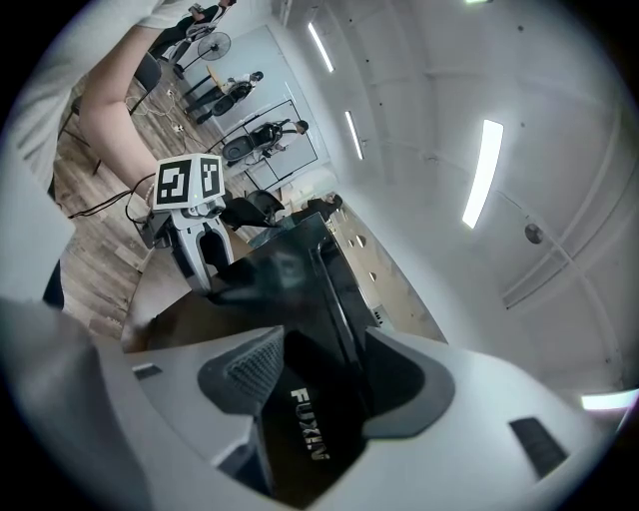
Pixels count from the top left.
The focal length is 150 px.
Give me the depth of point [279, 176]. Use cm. 292.4
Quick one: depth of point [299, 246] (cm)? 17.7
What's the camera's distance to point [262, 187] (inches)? 119.7
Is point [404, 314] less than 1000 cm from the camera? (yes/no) Yes.
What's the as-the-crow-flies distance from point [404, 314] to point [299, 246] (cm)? 643.1
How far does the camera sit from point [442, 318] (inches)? 79.4
